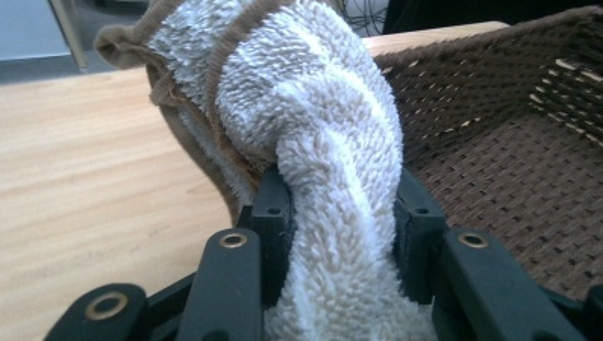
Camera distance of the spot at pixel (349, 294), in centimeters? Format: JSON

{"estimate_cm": 7.5}

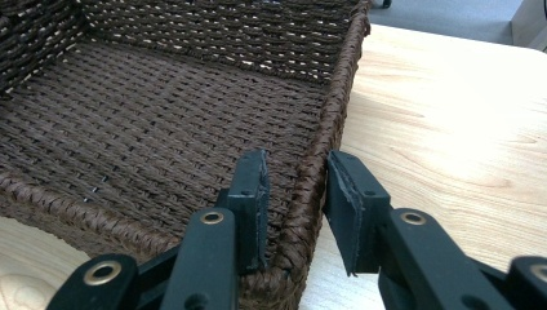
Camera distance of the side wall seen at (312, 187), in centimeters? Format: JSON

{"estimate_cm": 10.1}

